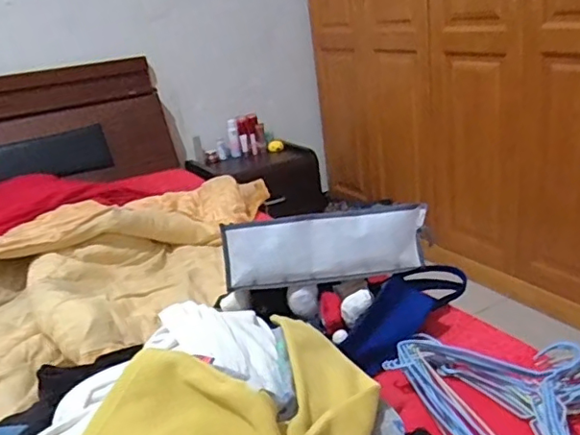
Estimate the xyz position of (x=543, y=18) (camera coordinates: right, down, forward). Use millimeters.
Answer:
(744, -582, 1642)

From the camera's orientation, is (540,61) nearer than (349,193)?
Yes

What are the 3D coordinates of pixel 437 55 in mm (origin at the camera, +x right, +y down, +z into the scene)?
(544, -594, 2071)

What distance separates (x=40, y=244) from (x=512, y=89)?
1.470 m

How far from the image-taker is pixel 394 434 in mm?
584

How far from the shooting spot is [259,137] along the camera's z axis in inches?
106.17

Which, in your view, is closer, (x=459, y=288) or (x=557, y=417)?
(x=557, y=417)

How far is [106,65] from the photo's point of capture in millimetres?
2366

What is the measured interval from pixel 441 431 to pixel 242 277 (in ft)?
1.356

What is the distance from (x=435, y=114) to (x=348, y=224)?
133.3cm

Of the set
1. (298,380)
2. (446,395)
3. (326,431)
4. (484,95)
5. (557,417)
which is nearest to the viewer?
(326,431)

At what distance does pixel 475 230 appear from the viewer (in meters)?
2.126

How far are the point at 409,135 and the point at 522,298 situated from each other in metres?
0.794

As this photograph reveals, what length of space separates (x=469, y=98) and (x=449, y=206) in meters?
0.440

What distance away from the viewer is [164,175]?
2110 mm

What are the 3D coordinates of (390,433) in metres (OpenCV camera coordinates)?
(0.108, 0.231, 0.587)

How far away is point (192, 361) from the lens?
573mm

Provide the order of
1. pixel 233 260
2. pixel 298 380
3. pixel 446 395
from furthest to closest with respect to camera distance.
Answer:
pixel 233 260
pixel 446 395
pixel 298 380

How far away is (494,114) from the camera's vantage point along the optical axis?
191.9cm

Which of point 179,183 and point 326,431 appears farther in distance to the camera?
point 179,183

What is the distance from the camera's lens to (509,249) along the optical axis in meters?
2.022

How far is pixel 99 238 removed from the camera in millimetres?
1365

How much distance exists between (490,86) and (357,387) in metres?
1.541
